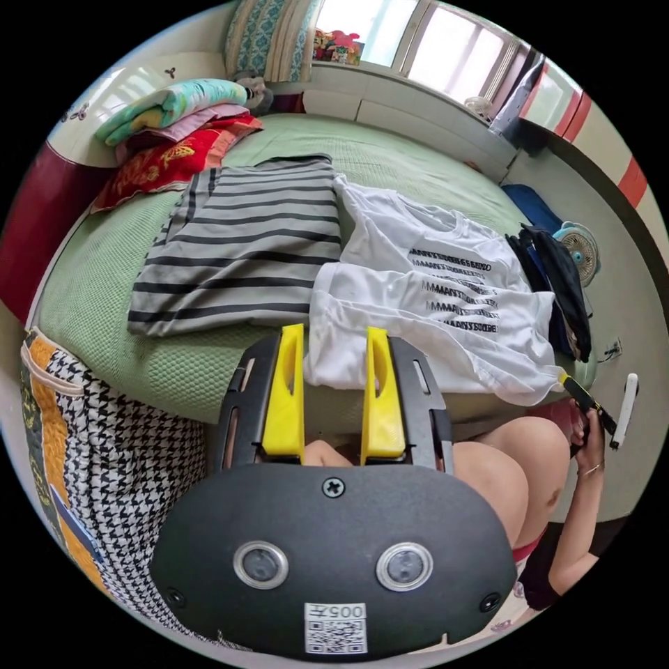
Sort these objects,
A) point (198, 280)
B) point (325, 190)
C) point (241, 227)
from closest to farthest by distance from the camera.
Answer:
point (198, 280)
point (241, 227)
point (325, 190)

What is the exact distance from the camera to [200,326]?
19.3 cm

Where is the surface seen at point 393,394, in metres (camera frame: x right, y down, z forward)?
(0.025, 0.024, 0.081)

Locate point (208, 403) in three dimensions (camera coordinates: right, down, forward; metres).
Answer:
(-0.155, 0.078, 0.200)

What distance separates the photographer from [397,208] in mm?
344

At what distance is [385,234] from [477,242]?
28.7 centimetres

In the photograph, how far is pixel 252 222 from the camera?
229 millimetres

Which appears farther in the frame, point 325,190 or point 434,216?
point 434,216

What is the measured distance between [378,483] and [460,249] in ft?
1.523

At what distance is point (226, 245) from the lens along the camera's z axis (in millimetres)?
212

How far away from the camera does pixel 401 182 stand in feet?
1.363

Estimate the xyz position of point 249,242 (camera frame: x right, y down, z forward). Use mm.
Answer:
(-111, -123, 220)

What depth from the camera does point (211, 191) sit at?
235 mm

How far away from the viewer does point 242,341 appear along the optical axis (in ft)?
0.696

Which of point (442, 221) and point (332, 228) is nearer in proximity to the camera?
point (332, 228)

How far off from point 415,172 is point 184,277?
747 mm

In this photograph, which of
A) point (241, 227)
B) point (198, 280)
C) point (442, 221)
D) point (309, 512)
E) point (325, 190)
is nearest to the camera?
point (309, 512)

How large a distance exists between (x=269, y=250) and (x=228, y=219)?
0.094m

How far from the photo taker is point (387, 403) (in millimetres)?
77

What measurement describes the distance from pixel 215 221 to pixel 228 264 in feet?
0.272

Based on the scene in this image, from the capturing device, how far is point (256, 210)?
236 mm

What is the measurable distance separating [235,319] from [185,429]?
386mm

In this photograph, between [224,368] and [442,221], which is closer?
[224,368]
